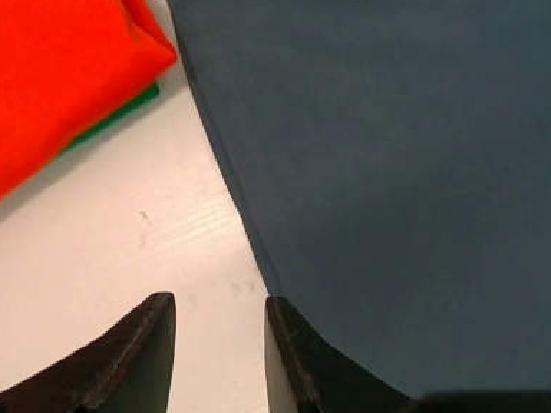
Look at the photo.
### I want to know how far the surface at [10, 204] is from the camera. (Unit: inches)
In this image, the depth of the surface at [10, 204] is roughly 14.4 in.

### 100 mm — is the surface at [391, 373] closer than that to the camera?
No.

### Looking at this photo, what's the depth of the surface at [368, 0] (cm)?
Measured from the camera, the surface at [368, 0] is 34.3 cm away.

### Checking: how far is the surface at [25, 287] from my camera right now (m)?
The surface at [25, 287] lies at roughly 0.367 m from the camera.

